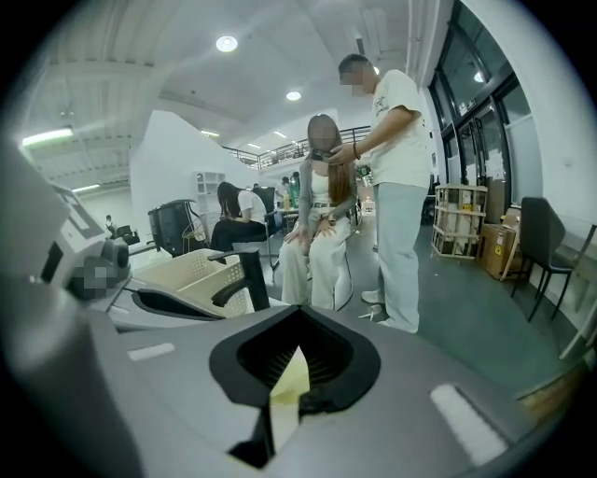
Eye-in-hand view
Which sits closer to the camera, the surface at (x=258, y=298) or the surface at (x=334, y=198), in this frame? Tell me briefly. The surface at (x=258, y=298) sits closer.
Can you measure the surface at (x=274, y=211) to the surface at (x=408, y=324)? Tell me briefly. The distance is about 5.0 ft.
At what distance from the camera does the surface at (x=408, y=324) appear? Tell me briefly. Around 1.9 ft.
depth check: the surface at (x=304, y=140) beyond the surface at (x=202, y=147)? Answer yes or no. Yes.
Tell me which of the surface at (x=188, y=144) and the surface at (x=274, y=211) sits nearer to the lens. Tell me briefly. The closer one is the surface at (x=274, y=211).
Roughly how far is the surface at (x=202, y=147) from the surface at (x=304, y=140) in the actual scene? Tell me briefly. The distance is about 14.3 ft.
